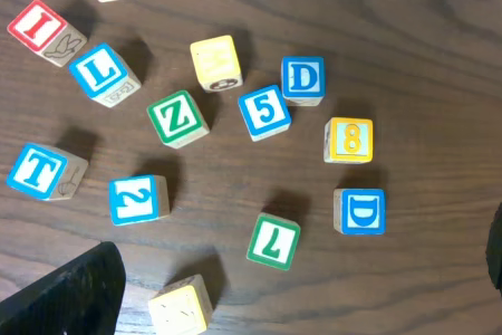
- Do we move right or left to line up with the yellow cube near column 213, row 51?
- Left
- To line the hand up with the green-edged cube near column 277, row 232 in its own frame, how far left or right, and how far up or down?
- Left by 1.5 centimeters, down by 9.2 centimeters
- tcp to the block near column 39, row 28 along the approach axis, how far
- 18.3 centimeters
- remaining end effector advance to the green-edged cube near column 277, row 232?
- 12.3 centimeters
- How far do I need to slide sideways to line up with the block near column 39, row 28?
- Left by 18.1 centimeters
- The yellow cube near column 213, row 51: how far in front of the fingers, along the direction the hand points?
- 18.8 centimeters
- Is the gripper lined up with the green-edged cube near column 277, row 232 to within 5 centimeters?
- No
